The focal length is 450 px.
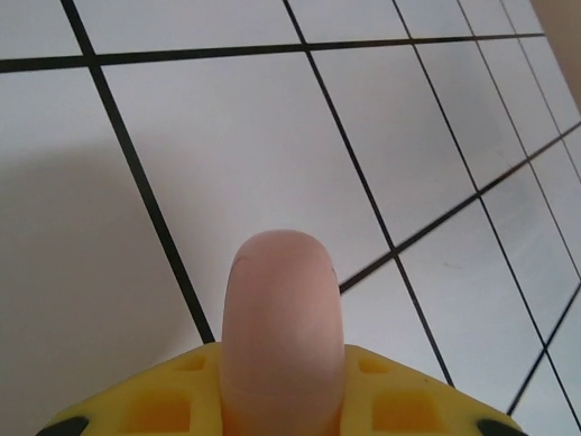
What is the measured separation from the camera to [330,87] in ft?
0.66

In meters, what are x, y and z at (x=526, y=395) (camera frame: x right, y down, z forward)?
(0.126, 0.094, 0.240)

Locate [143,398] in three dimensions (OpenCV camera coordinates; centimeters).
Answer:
(-2.3, 2.8, 6.8)

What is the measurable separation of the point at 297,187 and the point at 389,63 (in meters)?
0.11

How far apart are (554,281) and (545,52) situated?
26.7 centimetres

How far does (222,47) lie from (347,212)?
8.2 cm

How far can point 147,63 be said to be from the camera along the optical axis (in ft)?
0.46

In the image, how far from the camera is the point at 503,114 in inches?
12.88

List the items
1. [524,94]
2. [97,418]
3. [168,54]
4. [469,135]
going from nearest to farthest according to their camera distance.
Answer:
[97,418] → [168,54] → [469,135] → [524,94]

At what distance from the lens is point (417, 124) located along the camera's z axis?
243 millimetres

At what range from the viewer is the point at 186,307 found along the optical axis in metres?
0.13

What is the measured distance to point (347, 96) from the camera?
8.17 inches

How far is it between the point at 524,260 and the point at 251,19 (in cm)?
22.2

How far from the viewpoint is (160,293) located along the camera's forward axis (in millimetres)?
125

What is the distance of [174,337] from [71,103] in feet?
0.24

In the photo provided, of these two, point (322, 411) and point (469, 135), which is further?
point (469, 135)

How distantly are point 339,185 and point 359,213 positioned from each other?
1.5 cm

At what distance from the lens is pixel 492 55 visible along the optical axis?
34.9cm

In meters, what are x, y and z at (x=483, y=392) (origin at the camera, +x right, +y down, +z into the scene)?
(0.092, 0.083, 0.215)

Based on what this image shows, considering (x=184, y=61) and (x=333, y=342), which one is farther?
(x=184, y=61)

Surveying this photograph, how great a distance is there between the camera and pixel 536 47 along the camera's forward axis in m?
0.43

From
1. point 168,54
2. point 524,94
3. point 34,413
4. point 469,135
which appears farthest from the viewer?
point 524,94

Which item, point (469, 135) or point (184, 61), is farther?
point (469, 135)
